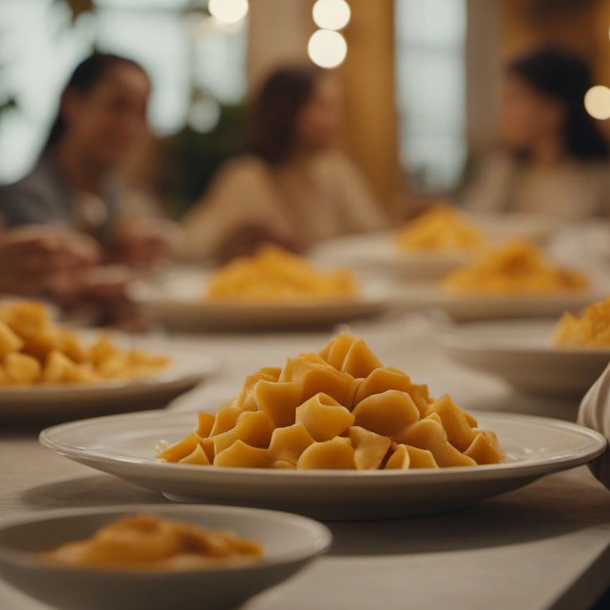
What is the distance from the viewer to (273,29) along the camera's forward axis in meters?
8.24

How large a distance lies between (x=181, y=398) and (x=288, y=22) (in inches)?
277

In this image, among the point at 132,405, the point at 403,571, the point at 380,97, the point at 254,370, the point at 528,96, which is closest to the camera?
the point at 403,571

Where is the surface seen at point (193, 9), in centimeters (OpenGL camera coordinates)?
(-68, 180, -761)

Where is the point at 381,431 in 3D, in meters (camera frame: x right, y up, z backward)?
(0.05, -0.09, -0.89)

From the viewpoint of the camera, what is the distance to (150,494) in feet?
3.26

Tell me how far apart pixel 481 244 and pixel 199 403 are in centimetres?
210

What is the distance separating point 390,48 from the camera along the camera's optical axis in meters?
8.38

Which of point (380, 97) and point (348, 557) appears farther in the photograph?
point (380, 97)

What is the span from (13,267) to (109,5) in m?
6.35

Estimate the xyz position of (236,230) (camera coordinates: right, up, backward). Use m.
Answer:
(-0.19, 0.21, -3.49)

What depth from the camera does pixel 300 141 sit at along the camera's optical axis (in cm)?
559

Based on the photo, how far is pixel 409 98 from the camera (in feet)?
30.9

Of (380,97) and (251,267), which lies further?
(380,97)

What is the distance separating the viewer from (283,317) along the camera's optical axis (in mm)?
2227

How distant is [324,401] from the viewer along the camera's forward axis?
886 mm

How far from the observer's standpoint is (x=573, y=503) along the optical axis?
973 millimetres

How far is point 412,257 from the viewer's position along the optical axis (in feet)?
9.99

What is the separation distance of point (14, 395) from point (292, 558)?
72 centimetres

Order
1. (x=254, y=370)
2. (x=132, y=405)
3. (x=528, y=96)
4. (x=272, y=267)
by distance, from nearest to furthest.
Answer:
(x=132, y=405), (x=254, y=370), (x=272, y=267), (x=528, y=96)

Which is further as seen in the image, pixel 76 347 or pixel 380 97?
pixel 380 97

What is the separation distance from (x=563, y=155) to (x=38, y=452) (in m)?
5.89

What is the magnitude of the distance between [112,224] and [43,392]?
7.00 feet
